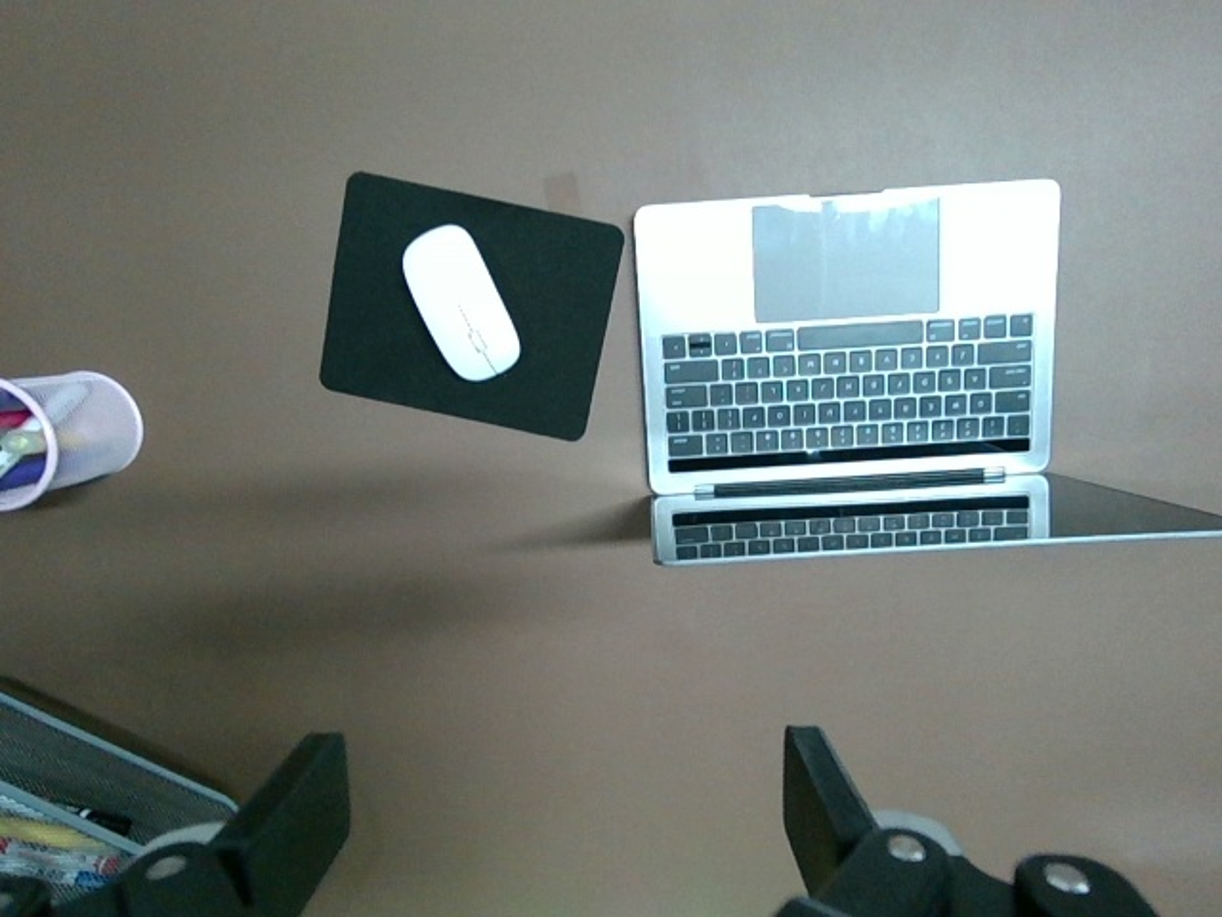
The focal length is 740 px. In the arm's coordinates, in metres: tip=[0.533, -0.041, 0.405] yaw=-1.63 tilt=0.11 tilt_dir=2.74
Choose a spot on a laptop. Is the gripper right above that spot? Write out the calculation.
Laptop: pixel (846, 348)
Spot straight below the gripper: (623, 446)
Offset right in the picture ≈ 0.165 m
Offset up in the picture ≈ 0.071 m
Picture right, in the arm's axes = (cos(yaw), sin(yaw)) = (cos(-1.63), sin(-1.63)) = (-0.059, -0.998)
Picture up, in the arm's axes = (-sin(yaw), cos(yaw)) = (0.998, -0.059)
Move = offset right · picture right + offset up · picture up = 0.165 · (-0.059, -0.998) + 0.071 · (0.998, -0.059) = (0.061, -0.169) m
Target = tip + move = (0.533, -0.041) + (0.061, -0.169) = (0.594, -0.210) m
Distance to move = √(0.061² + (-0.169)²) = 0.180 m
Lined up (within 0.02 m)? 0.180 ≥ 0.02, so no
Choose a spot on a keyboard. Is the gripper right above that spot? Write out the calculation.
Keyboard: pixel (753, 396)
Spot straight below the gripper: (623, 446)
Offset right in the picture ≈ 0.097 m
Offset up in the picture ≈ 0.037 m
Picture right, in the arm's axes = (cos(yaw), sin(yaw)) = (cos(-1.63), sin(-1.63)) = (-0.059, -0.998)
Picture up, in the arm's axes = (-sin(yaw), cos(yaw)) = (0.998, -0.059)
Move = offset right · picture right + offset up · picture up = 0.097 · (-0.059, -0.998) + 0.037 · (0.998, -0.059) = (0.031, -0.099) m
Target = tip + move = (0.533, -0.041) + (0.031, -0.099) = (0.564, -0.140) m
Distance to move = √(0.031² + (-0.099)²) = 0.104 m
Lined up (within 0.02 m)? 0.104 ≥ 0.02, so no
